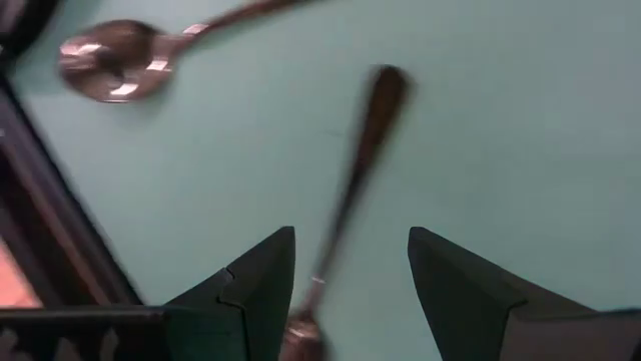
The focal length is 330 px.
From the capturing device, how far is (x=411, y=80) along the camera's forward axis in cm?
12.6

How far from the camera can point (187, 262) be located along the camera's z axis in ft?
0.576

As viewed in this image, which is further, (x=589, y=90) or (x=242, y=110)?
(x=242, y=110)

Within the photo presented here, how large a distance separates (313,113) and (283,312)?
0.084 meters

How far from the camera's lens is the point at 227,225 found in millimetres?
164

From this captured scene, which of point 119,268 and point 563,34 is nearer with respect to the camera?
point 563,34

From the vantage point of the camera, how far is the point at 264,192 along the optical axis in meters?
0.154

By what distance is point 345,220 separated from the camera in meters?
0.143

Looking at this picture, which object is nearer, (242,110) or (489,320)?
(489,320)

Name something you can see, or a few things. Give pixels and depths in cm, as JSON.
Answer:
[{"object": "dark-handled spoon", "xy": [353, 191], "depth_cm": 14.0}]

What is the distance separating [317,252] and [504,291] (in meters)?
0.095

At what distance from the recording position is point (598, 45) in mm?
106

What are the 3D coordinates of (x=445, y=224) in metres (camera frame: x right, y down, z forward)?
(0.049, 0.016, 0.130)

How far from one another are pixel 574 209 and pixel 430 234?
6.0 centimetres

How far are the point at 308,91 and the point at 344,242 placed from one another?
6.8 centimetres

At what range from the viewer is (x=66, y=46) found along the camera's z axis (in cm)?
16.4

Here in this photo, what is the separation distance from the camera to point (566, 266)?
0.118m

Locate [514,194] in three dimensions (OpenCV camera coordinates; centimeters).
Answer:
(7.1, 0.4, 12.0)
